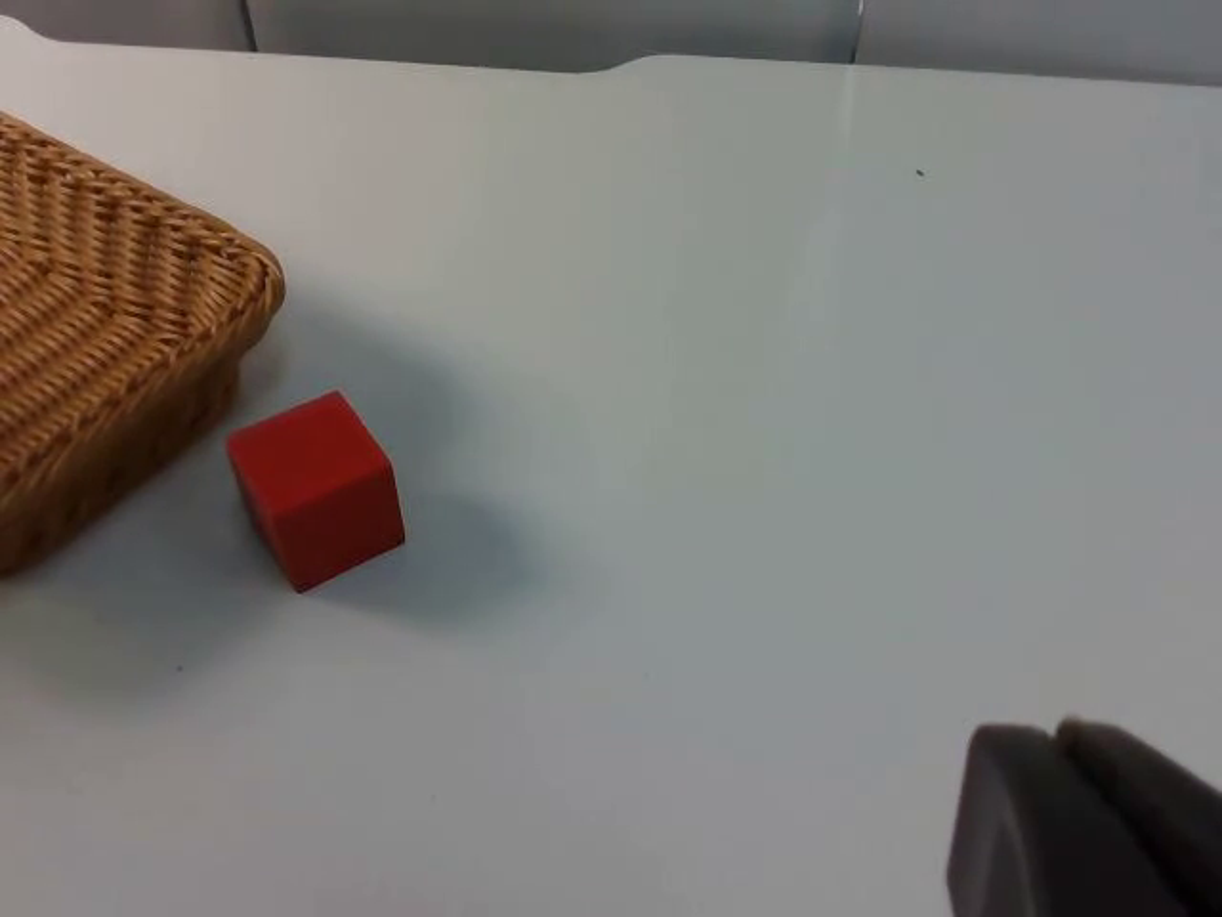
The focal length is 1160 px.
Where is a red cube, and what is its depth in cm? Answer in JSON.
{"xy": [316, 478], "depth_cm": 44.2}
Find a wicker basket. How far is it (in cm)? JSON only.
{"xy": [138, 300], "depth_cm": 55.5}
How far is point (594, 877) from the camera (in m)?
0.393
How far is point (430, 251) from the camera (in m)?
0.617
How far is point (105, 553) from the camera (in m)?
0.482
